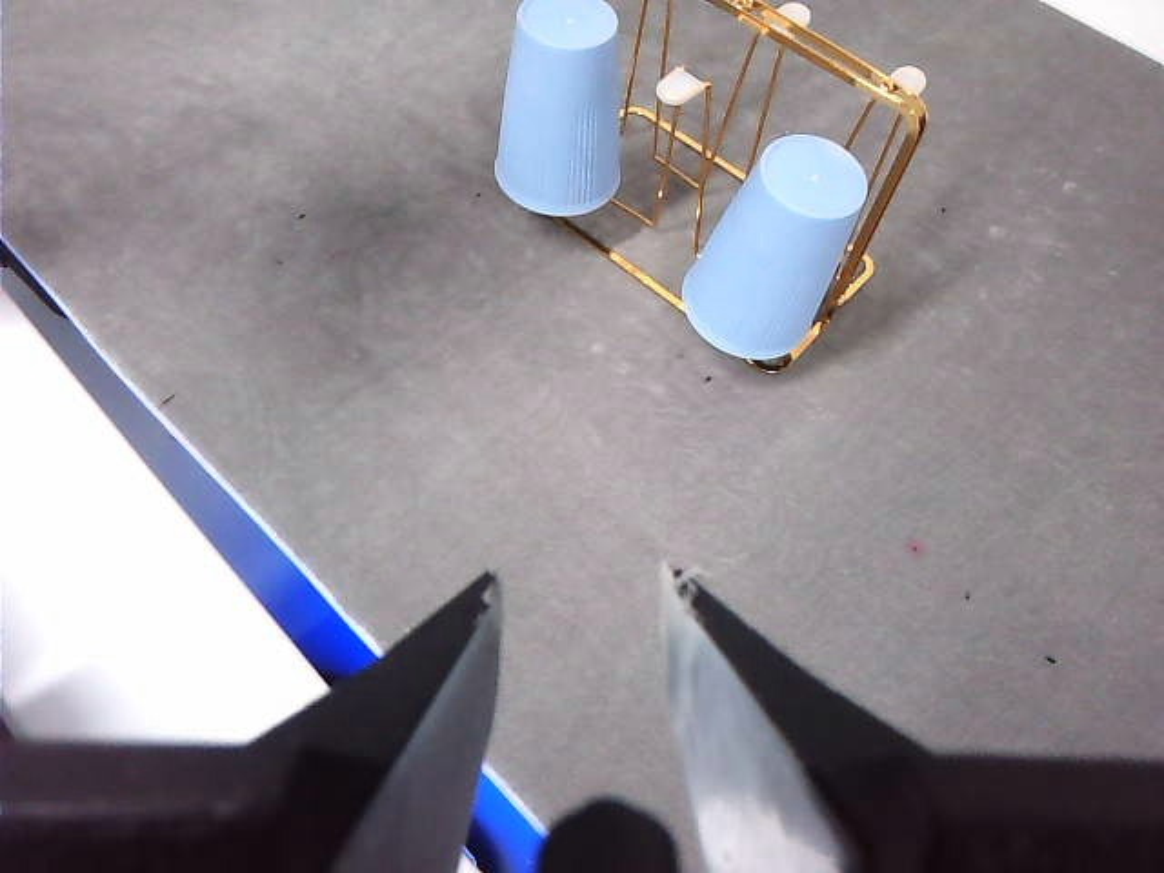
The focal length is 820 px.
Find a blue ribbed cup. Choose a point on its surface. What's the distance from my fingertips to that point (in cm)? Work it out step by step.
Where the fingertips would meet: at (595, 592), depth ≈ 13.4 cm
Blue ribbed cup: at (555, 168), depth ≈ 49.7 cm
Ahead = object depth − fingertip depth = 49.7 − 13.4 = 36.3 cm
Right of the fingertips ≈ -2.5 cm
Down from the fingertips ≈ -18.7 cm
Straight-line distance = √(ahead² + right² + down²) = √(36.3² + (-2.5)² + (-18.7)²) = 40.9 cm
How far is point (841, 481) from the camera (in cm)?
49.4
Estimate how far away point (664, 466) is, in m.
0.490
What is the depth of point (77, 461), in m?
0.465
